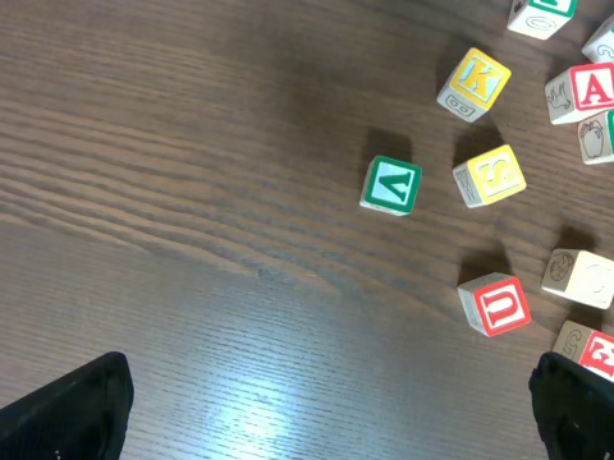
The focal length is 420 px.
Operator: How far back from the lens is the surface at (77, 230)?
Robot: 29.2 centimeters.
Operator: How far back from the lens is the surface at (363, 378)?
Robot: 28.2 centimeters.
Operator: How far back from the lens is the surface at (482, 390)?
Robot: 27.9 centimeters.
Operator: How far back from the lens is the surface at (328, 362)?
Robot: 28.3 centimeters.
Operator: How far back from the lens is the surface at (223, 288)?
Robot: 28.7 centimeters.
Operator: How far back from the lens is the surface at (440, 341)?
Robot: 28.1 centimeters.
